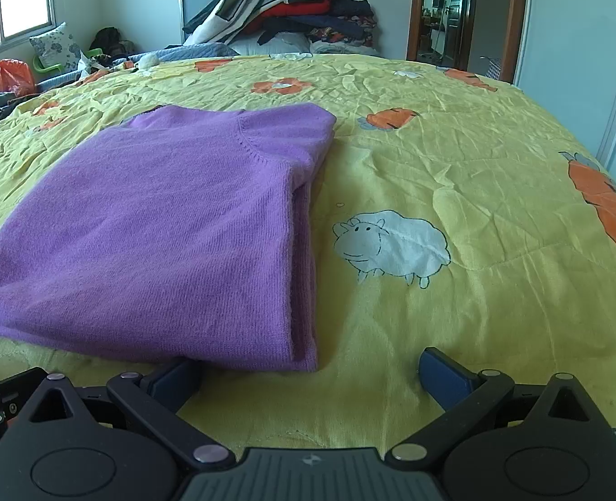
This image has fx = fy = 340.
What distance separates the spot at column 558, row 144 from the camera?
Answer: It's about 0.358 m away.
nearer the camera? the spot at column 254, row 215 or the spot at column 332, row 8
Answer: It looks like the spot at column 254, row 215 is nearer.
Does the spot at column 201, row 259 or the spot at column 484, row 86 sit farther from the camera?
Answer: It would be the spot at column 484, row 86.
Given the spot at column 275, row 30 and the spot at column 171, row 220, return the one farther from the camera.
Answer: That's the spot at column 275, row 30.
